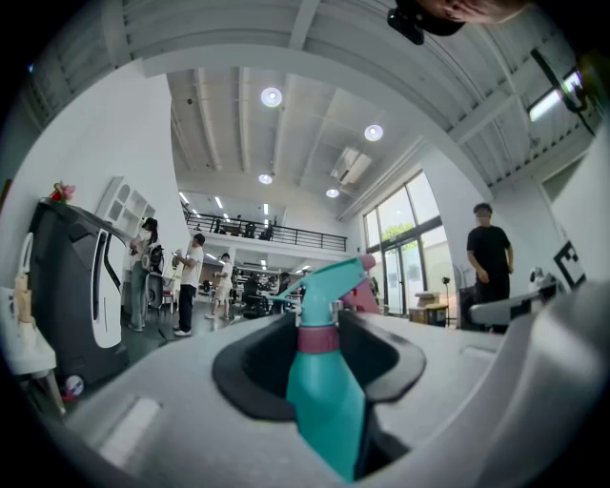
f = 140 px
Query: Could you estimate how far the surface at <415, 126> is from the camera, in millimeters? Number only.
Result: 3246
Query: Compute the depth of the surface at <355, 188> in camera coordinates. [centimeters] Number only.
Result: 599.1
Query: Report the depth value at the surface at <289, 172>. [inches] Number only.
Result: 239.1
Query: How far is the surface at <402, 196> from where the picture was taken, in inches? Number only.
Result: 173.7
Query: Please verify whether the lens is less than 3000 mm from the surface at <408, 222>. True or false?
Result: false
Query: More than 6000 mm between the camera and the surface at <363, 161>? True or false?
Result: false
